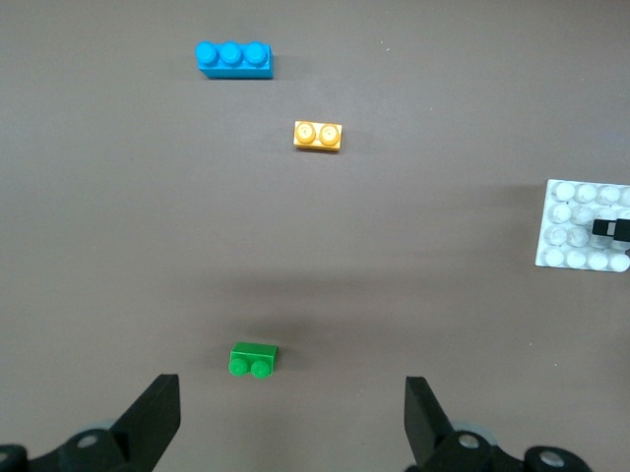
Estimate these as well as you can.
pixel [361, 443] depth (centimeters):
60.8
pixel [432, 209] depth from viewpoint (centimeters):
55.4
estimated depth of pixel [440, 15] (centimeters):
51.8
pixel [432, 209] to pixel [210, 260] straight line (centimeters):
33.5
